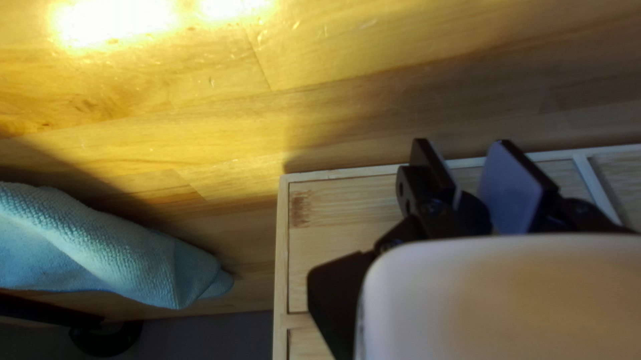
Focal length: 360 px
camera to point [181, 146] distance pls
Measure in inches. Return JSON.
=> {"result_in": 7.2}
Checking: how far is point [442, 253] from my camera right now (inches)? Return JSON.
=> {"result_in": 2.9}
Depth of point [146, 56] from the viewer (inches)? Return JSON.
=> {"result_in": 5.3}
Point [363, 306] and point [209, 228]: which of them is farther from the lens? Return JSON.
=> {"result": "point [209, 228]"}
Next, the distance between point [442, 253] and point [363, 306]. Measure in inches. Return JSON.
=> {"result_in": 0.8}
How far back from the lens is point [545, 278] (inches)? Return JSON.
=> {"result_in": 2.7}
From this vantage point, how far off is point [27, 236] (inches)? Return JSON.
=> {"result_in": 9.4}
